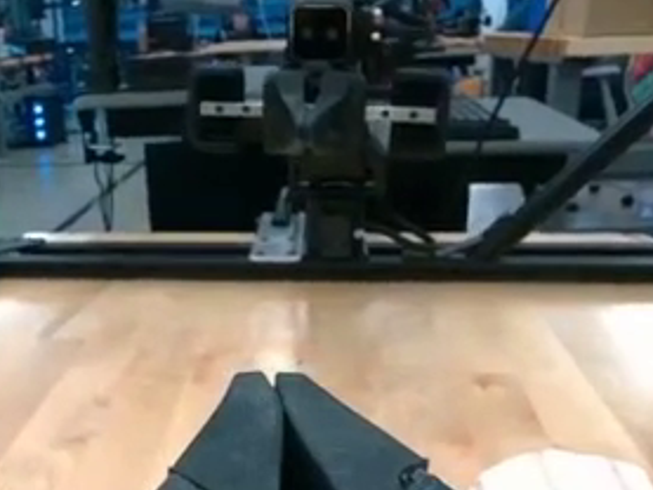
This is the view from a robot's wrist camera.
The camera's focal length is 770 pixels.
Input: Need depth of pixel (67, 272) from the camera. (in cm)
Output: 80.3 cm from the camera.
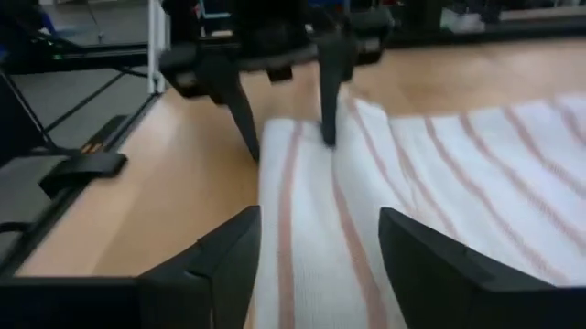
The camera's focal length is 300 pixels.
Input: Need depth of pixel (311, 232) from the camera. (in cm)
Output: 17.3 cm from the camera.
